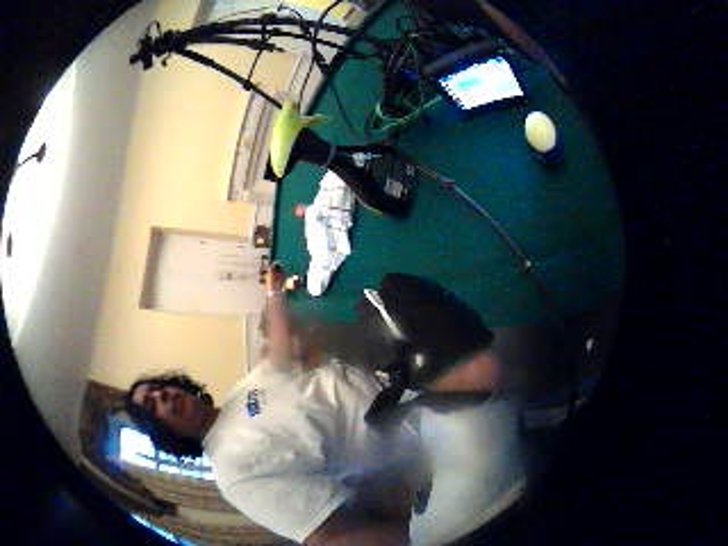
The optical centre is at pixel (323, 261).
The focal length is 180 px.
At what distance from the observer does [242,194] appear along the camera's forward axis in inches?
99.45

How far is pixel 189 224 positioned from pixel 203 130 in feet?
5.324

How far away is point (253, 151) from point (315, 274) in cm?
254.8

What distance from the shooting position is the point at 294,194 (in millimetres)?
1007

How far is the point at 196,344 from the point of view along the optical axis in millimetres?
2125

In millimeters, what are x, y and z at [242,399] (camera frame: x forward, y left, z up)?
(432, 255, -440)

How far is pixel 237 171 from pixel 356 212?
8.588 ft

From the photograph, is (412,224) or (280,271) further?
(280,271)

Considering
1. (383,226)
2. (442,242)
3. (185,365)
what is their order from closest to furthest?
(442,242)
(383,226)
(185,365)

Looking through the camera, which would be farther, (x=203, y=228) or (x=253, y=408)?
(x=203, y=228)

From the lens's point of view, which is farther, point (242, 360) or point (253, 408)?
point (242, 360)

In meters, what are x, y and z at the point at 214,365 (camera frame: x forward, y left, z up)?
(2.046, 1.557, -1.511)

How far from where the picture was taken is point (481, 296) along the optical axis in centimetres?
18.4

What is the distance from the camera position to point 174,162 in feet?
6.905

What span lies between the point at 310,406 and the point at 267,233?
8.556 feet

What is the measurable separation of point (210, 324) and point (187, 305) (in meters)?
0.568

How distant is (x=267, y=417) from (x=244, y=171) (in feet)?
9.378

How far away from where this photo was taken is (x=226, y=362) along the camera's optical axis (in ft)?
7.014

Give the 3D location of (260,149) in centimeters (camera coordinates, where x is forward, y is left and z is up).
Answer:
(223.0, 91.6, 165.4)

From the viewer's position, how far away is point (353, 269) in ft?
1.451

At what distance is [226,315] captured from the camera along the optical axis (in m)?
2.662

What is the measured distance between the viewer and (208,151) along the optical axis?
2198 millimetres

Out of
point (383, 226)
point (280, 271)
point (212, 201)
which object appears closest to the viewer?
point (383, 226)
